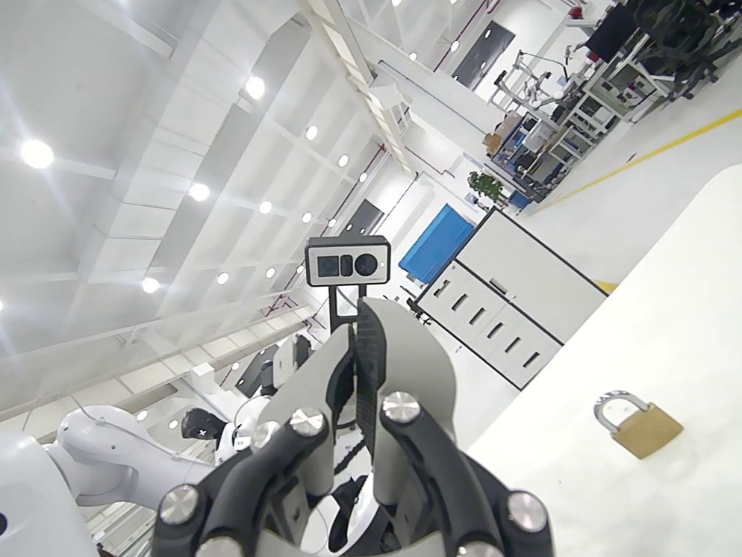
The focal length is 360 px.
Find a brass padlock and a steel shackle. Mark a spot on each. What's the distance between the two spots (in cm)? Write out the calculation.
Brass padlock: at (646, 430), depth ≈ 28.4 cm
Steel shackle: at (603, 399), depth ≈ 29.5 cm
Offset in the image plane ≈ 3.9 cm
Depth offset = 29.5 − 28.4 = 1.1 cm
Distance = √(offset in the image plane² + depth offset²) = √(3.9² + 1.1²) = 4.1 cm
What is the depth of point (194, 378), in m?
5.042
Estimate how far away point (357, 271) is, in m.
0.278
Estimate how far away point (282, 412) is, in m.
0.092
